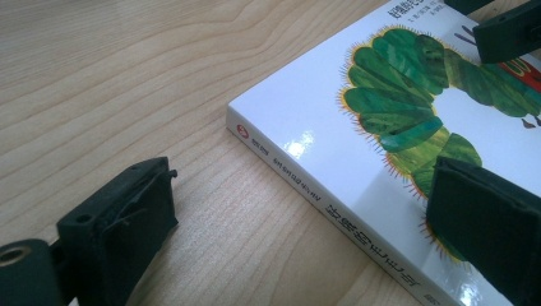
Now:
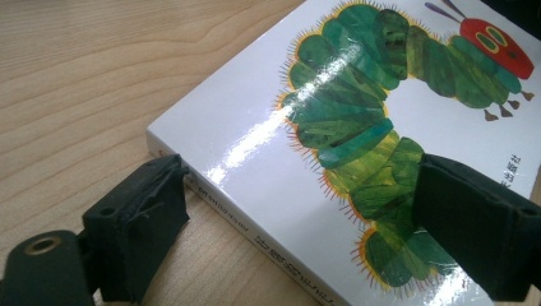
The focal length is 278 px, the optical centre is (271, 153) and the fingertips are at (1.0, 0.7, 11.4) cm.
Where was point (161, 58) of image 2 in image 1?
[202, 38]
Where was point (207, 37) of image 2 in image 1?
[241, 15]
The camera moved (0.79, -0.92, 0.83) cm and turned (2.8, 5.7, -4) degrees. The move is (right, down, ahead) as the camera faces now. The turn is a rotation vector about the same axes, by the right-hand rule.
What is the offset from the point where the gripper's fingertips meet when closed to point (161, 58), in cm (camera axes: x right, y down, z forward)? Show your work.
Same point in image 1: (202, 38)
Lens distortion: small
Without the rotation = (202, 38) rotated by (-2.8, -5.7, 4) degrees = (181, 45)
Disparity in x = 181 - 161 = 20 px
Pixels from centre = 181 - 271 = -90 px
Depth = (focal length * move right - pixels from centre * move ahead) / disparity = (278 * 0.79 - (-90) * 0.83) / 20 = (219.62 - (-74.7)) / 20 = 294.32 / 20 = 14.7 cm
Right of the camera = (x - centre x) * depth / focal length = (161 - 271) * 14.7 / 278 = -5.8 cm
Down from the camera = (y - centre y) * depth / focal length = (58 - 153) * 14.7 / 278 = -5.0 cm
Offset = (right, down, depth) - fingertips = (-5.8, -5.0, 14.7) - (1.0, 0.7, 11.4) = (-6.8, -5.7, 3.3) cm
If I closed now, would that point be between the fingertips? no
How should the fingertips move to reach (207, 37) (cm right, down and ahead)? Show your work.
Same point in image 1: (241, 15)
Lens distortion: small
Without the rotation = (241, 15) rotated by (-2.8, -5.7, 4) degrees = (223, 27)
Disparity in x = 223 - 207 = 16 px
Pixels from centre = 223 - 271 = -48 px
Depth = (focal length * move right - pixels from centre * move ahead) / disparity = (278 * 0.79 - (-48) * 0.83) / 16 = (219.62 - (-39.84)) / 16 = 259.46 / 16 = 16.2 cm
Right of the camera = (x - centre x) * depth / focal length = (207 - 271) * 16.2 / 278 = -3.7 cm
Down from the camera = (y - centre y) * depth / focal length = (37 - 153) * 16.2 / 278 = -6.8 cm
Offset = (right, down, depth) - fingertips = (-3.7, -6.8, 16.2) - (1.0, 0.7, 11.4) = (-4.7, -7.5, 4.8) cm
If I closed now, would that point be between the fingertips? no
